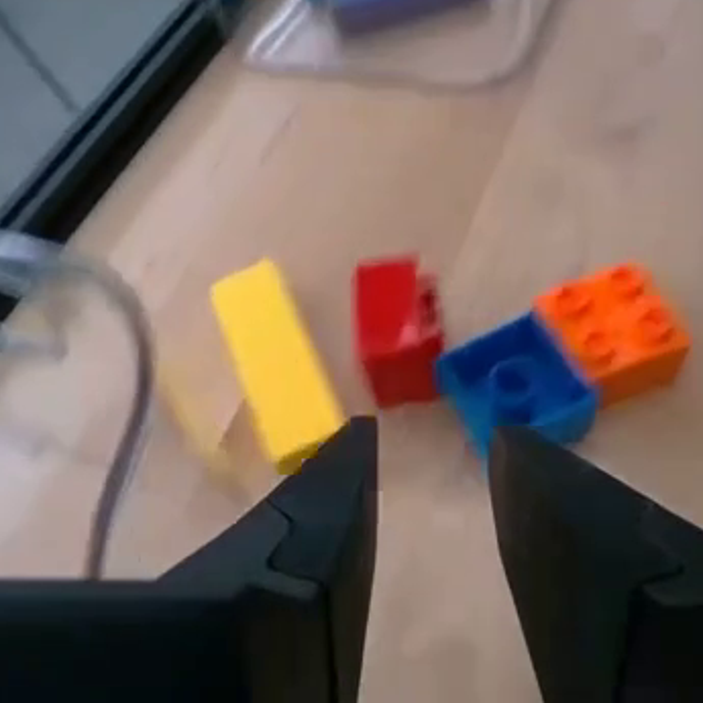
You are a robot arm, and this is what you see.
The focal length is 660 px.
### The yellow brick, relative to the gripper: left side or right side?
To center on the yellow brick, the arm must translate left.

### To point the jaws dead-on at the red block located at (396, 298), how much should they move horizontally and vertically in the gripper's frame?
To aim the arm at the red block located at (396, 298), jog it 0.4 cm left and 0.3 cm up.

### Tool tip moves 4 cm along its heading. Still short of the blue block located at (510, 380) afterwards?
Yes

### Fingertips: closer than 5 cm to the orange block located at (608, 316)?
No

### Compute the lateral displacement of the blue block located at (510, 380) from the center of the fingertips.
The side offset from the fingertips to the blue block located at (510, 380) works out to 2.7 cm right.

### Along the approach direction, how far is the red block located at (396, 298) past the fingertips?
In the gripper's forward direction, the gap from the tips to the red block located at (396, 298) measures 8.3 cm.

